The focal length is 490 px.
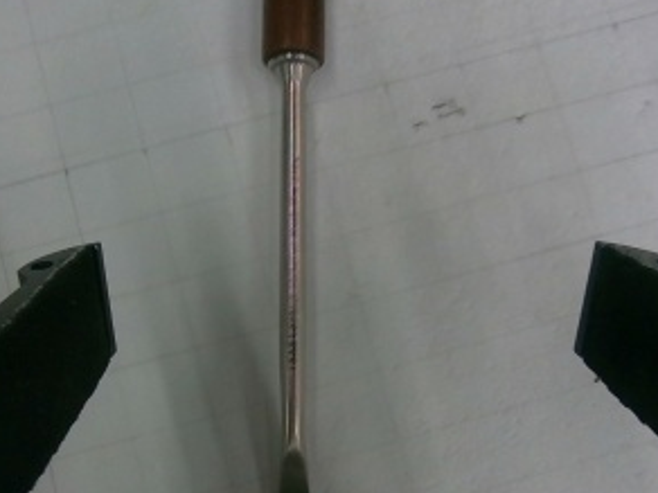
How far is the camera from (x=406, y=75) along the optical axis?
142 mm

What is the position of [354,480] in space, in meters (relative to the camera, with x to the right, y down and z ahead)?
(0.007, 0.063, 0.133)

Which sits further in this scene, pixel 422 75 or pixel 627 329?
pixel 422 75

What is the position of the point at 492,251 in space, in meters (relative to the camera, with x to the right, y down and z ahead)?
(0.045, 0.001, 0.140)

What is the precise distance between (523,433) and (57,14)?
0.583ft

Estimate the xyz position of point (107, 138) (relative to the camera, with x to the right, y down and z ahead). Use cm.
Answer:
(-6.4, -3.1, 13.6)

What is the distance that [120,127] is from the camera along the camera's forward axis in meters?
0.136

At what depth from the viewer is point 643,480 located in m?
0.139

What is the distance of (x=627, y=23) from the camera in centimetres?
14.7

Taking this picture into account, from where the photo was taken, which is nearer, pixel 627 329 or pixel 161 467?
pixel 627 329

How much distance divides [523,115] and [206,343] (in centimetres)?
11.0

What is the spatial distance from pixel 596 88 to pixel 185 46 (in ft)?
0.389

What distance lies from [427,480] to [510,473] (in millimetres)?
23

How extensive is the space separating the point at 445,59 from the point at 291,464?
0.398ft

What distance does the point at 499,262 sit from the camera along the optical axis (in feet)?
0.460

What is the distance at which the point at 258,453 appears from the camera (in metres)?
0.132

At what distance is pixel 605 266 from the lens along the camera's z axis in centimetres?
8.5

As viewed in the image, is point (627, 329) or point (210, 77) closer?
point (627, 329)

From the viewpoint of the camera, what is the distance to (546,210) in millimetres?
142

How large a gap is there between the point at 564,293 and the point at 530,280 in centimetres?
1.0

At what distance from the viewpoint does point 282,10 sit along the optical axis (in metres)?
0.132
